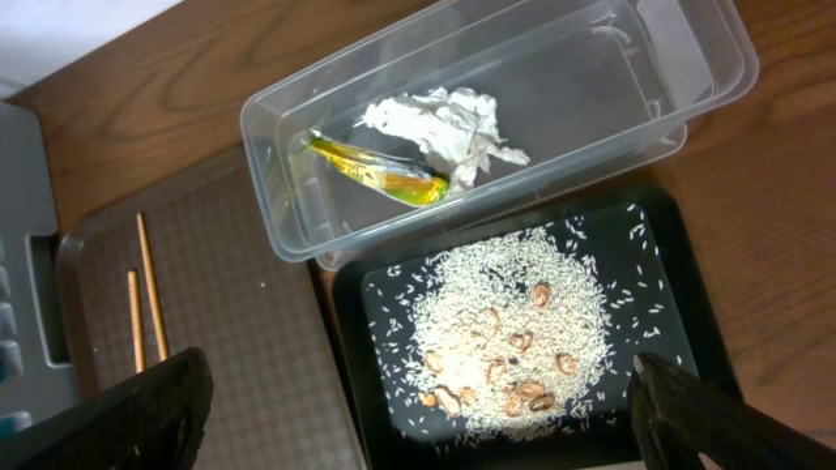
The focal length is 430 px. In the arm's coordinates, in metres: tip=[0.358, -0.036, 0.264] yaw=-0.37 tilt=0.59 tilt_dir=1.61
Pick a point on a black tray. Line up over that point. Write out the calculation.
Black tray: pixel (399, 445)
Spot straight below the gripper: (500, 307)
Offset right in the image ≈ -0.089 m
Offset up in the image ≈ -0.121 m
Image right, in the arm's axes = (cos(yaw), sin(yaw)) = (cos(-0.37), sin(-0.37)) = (0.932, -0.362)
Image up, in the arm's axes = (-sin(yaw), cos(yaw)) = (0.362, 0.932)
Move = offset right × image right + offset up × image up = -0.089 × (0.932, -0.362) + (-0.121) × (0.362, 0.932) = (-0.127, -0.081) m
Target = tip + move = (0.358, -0.036) + (-0.127, -0.081) = (0.231, -0.117) m
Length of the move = √((-0.127)² + (-0.081)²) = 0.151 m
Already lined up (within 0.02 m)? 0.151 ≥ 0.02, so no
